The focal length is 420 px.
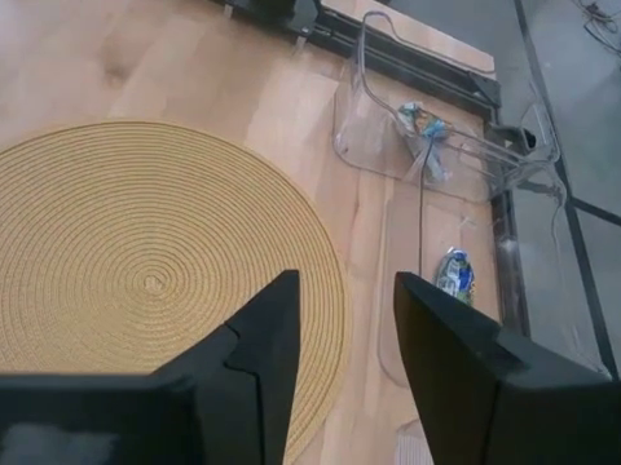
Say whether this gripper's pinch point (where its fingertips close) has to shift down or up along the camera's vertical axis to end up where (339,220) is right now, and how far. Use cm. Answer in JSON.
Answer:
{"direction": "up", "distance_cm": 3.2}

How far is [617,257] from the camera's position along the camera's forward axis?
6.649 feet

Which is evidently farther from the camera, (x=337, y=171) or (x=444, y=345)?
(x=337, y=171)

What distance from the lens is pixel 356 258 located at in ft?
1.45

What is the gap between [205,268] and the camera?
374 mm

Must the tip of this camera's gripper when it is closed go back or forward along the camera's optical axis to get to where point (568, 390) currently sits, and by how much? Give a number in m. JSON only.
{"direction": "back", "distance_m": 0.062}

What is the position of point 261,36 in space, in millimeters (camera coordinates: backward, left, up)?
(-569, 66, 268)

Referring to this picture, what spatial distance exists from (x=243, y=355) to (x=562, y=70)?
346.1cm

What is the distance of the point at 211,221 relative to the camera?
40.1 centimetres

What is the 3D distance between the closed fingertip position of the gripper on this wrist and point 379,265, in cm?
34.3

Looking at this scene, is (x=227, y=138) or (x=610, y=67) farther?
(x=610, y=67)

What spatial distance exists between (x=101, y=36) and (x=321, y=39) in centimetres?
28.8

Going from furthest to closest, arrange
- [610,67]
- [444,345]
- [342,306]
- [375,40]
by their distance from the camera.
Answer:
[610,67] → [375,40] → [342,306] → [444,345]

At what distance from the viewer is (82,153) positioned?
39.0 cm

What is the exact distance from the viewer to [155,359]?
0.32m

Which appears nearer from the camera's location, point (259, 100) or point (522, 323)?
point (522, 323)

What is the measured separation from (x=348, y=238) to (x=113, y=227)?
230mm

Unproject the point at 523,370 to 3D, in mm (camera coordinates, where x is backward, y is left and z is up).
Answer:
(-61, -31, -20)

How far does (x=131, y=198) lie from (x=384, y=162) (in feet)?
0.98

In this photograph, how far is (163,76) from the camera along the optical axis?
0.47m

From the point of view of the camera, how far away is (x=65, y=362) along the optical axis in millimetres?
299

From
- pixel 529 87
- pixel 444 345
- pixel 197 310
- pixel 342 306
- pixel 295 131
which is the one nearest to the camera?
pixel 444 345

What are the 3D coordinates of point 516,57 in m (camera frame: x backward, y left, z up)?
(-2.716, -1.348, 1.146)

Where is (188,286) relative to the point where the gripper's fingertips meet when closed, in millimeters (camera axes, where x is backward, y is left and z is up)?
(-252, 116, -28)

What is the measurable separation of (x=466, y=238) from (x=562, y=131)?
2.40 metres

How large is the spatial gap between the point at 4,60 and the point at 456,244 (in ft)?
1.72

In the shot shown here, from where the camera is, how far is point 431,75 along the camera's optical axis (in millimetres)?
636
